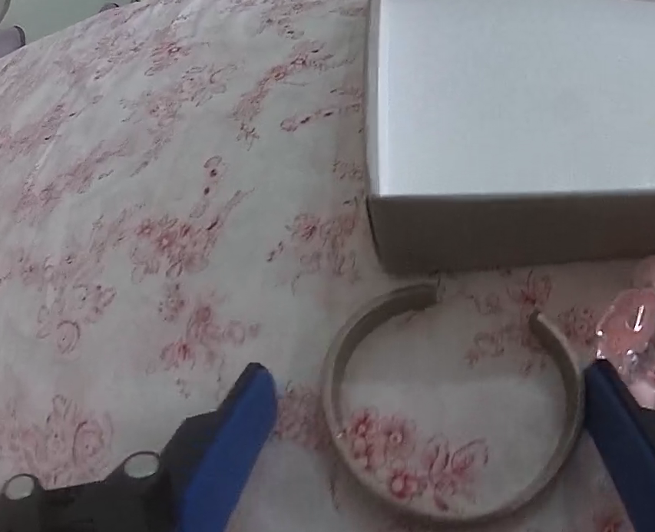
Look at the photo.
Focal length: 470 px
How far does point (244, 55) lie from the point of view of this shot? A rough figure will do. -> 0.23 metres.
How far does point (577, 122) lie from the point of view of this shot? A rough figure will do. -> 0.16 metres.
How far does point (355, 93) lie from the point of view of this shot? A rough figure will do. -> 0.19 metres.
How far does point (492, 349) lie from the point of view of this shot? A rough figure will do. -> 0.12 metres.
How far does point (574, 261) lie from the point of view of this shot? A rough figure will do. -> 0.13 metres.
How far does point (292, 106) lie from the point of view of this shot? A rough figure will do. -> 0.20 metres.
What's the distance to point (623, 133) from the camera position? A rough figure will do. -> 0.15 metres.
